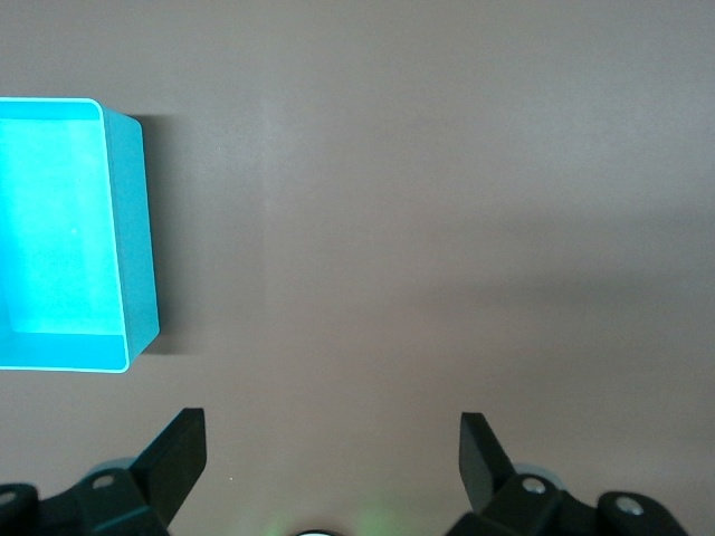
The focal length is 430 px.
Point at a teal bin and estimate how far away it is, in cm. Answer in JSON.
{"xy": [78, 290], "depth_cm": 61.7}
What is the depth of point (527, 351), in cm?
61.7
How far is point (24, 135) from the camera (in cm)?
57.2
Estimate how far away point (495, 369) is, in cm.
62.4
